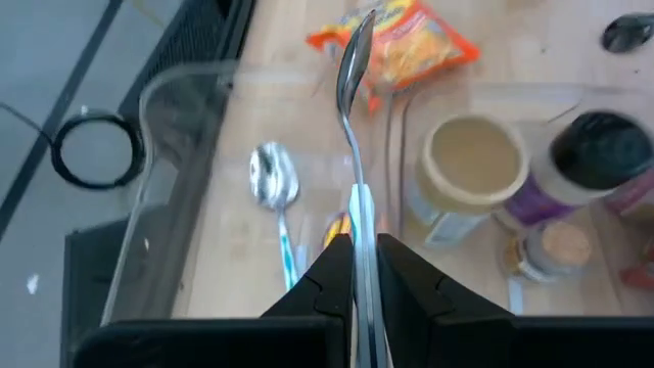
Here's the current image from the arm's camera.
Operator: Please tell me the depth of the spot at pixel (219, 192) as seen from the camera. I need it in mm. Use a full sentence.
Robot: Measured from the camera, the spot at pixel (219, 192) is 302 mm away.
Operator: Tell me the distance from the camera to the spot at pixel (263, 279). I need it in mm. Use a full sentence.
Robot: Along the camera's viewing axis, the spot at pixel (263, 279) is 269 mm out.
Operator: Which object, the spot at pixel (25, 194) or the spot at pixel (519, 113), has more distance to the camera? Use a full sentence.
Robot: Of the spot at pixel (25, 194) and the spot at pixel (519, 113), the one with the larger depth is the spot at pixel (25, 194).
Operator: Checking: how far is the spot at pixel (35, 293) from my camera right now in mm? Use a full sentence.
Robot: The distance between the camera and the spot at pixel (35, 293) comes out to 1118 mm.
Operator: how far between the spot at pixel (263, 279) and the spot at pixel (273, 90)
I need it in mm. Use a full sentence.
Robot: Taking depth into account, the spot at pixel (263, 279) and the spot at pixel (273, 90) are 195 mm apart.
